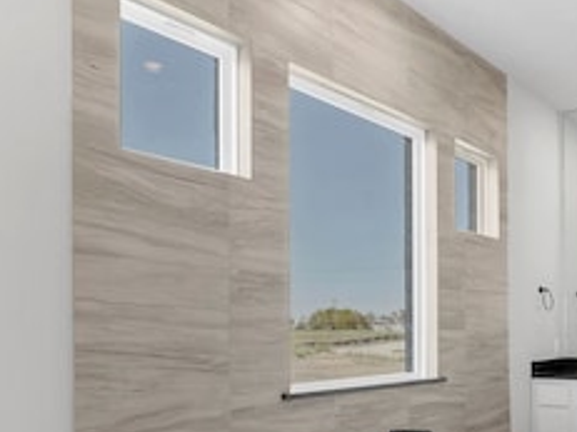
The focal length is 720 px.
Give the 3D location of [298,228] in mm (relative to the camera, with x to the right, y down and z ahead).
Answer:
(64, 60, 3129)

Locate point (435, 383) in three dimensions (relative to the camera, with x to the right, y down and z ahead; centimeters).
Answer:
(75, 85, 354)

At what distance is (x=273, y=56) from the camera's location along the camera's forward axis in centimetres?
297

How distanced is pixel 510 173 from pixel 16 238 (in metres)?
3.07

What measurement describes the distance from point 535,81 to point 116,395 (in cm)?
337

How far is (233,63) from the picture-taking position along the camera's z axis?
2.90 meters

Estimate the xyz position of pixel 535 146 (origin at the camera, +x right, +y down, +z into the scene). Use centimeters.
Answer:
(166, -48, 469)

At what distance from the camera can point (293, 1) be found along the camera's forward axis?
10.1ft

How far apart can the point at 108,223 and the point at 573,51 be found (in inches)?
113

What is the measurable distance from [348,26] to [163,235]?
140 centimetres

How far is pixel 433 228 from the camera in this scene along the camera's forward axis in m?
3.70

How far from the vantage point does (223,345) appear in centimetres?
257

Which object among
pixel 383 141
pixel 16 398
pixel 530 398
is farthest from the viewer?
pixel 530 398

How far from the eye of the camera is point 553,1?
11.3 ft

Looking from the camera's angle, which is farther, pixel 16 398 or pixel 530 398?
pixel 530 398

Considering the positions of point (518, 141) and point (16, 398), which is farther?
point (518, 141)

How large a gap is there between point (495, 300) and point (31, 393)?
274cm

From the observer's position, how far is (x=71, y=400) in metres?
2.18

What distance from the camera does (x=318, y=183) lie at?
3273 millimetres

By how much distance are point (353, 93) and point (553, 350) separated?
94.8 inches

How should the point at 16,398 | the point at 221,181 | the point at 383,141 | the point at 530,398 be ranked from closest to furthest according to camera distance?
the point at 16,398, the point at 221,181, the point at 383,141, the point at 530,398

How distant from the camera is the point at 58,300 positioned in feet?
7.23

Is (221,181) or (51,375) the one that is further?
(221,181)
